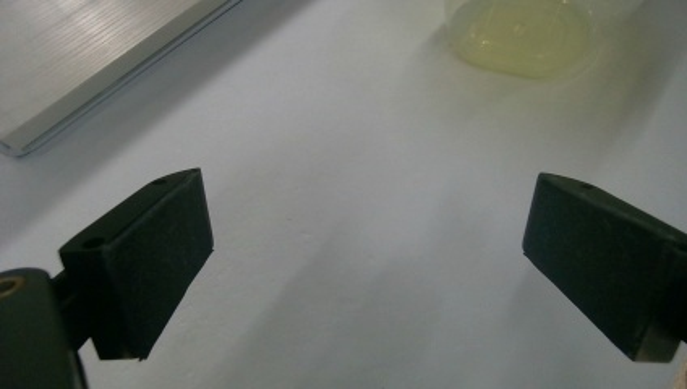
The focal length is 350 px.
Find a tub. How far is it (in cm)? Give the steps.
Location: (519, 38)
Edges: (449, 38), (597, 38)
Span in the image = 597 - 449 = 148 px
Actual span ~ 7.4 cm
Distance = focal length * actual span / span in the image = 350 * 7.4 / 148 = 17.5 cm
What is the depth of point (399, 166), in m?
0.15
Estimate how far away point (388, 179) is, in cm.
15.1
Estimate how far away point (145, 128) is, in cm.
18.1
